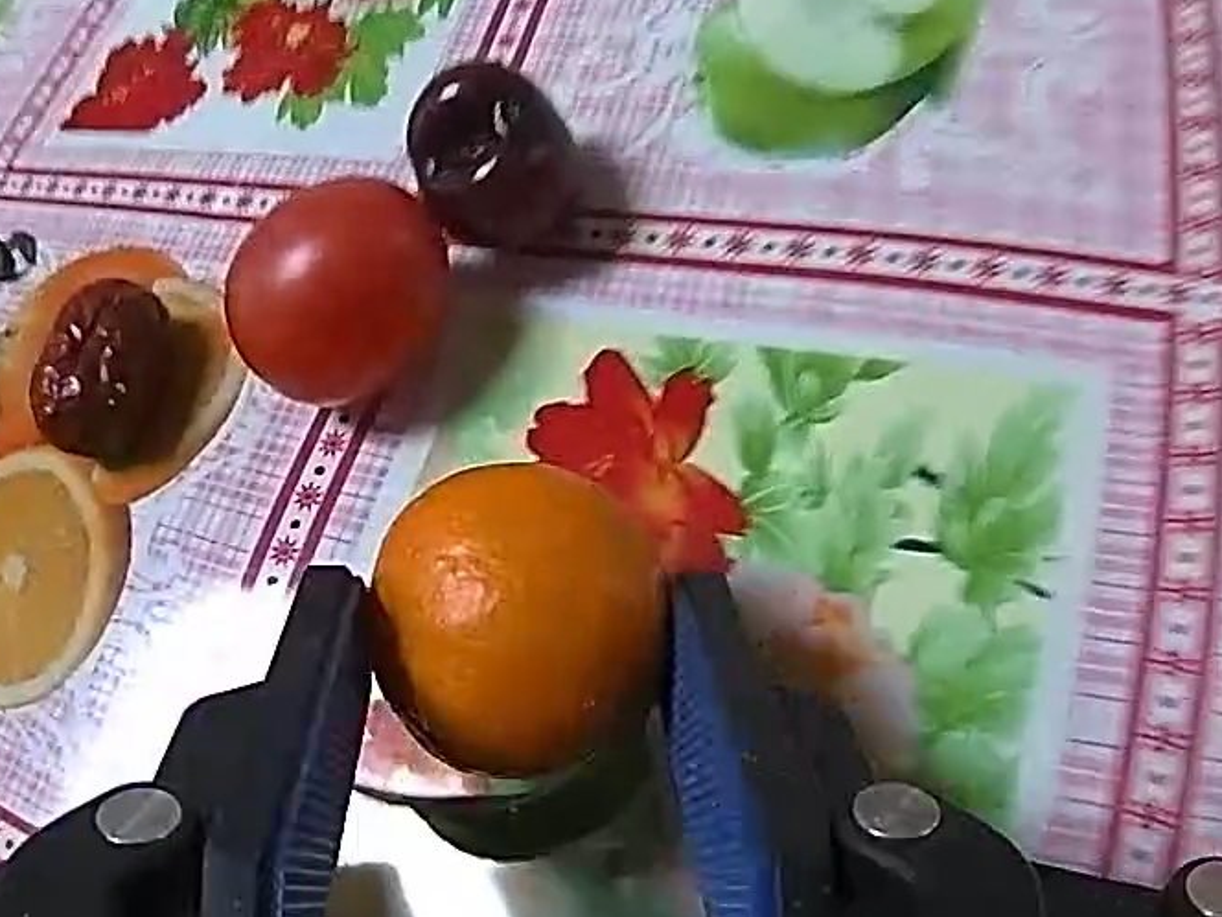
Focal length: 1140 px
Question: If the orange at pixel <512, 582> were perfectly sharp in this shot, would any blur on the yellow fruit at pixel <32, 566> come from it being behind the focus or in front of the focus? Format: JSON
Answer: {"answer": "behind the focus"}

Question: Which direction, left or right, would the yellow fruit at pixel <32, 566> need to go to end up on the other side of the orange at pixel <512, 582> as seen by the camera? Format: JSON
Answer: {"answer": "right"}

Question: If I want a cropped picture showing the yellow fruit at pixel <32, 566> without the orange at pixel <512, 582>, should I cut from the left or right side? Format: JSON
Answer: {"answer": "right"}

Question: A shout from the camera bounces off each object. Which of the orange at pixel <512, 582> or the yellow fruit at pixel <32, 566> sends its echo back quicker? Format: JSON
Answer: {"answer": "the orange"}

